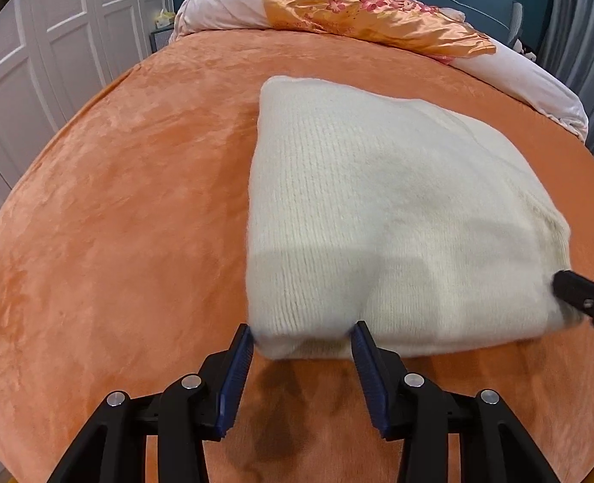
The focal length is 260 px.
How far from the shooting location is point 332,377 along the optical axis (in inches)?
4.91

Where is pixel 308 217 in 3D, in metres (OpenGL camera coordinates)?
(0.005, 0.010, -0.116)

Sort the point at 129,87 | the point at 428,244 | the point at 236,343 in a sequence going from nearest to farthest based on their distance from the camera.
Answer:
the point at 236,343 < the point at 428,244 < the point at 129,87

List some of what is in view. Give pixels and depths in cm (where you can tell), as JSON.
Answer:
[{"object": "orange floral satin cover", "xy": [369, 11]}, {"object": "cream knitted sweater", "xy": [379, 216], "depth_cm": 12.1}, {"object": "white duvet", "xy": [533, 79]}, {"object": "orange bed cover", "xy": [122, 216], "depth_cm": 18.5}]

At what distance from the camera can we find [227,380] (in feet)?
0.245

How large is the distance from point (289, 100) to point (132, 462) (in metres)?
0.202

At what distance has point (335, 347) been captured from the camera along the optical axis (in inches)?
4.65

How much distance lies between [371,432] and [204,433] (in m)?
0.094

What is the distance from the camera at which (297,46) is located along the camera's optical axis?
50.7 centimetres

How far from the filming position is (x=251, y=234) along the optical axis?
0.125 meters

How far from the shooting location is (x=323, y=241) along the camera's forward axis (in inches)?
4.36

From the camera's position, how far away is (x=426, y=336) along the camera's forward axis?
0.370 ft

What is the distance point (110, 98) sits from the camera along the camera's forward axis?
1.134ft

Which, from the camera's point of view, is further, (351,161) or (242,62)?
(242,62)

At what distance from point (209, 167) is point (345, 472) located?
243mm

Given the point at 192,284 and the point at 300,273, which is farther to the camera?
the point at 192,284

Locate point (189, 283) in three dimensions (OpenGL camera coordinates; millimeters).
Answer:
(-67, -25, -155)

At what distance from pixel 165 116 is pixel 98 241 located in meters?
0.194
